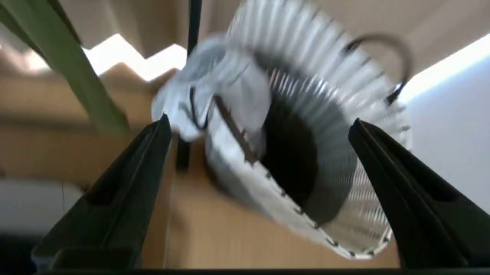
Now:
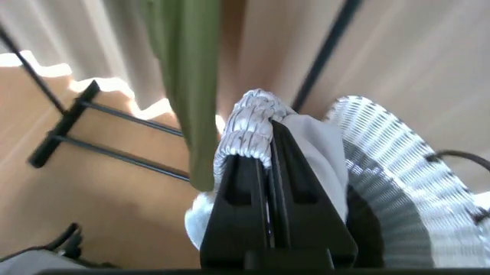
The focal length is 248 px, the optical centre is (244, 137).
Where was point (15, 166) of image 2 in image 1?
out of view
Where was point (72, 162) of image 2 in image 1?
out of view
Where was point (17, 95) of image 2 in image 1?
out of view
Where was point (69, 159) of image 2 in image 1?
out of view
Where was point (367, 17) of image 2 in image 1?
out of view
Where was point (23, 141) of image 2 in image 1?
out of view
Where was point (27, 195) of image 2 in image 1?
out of view
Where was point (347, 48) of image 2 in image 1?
out of view
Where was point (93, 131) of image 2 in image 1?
out of view
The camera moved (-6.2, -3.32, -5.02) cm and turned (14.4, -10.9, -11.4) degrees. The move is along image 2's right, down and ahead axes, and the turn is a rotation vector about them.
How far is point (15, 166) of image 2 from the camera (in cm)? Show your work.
Match in image 1: out of view, so can't triangulate
Depth ≈ 78.5 cm
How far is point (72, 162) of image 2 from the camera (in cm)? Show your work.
Match in image 1: out of view, so can't triangulate
Depth ≈ 81.4 cm
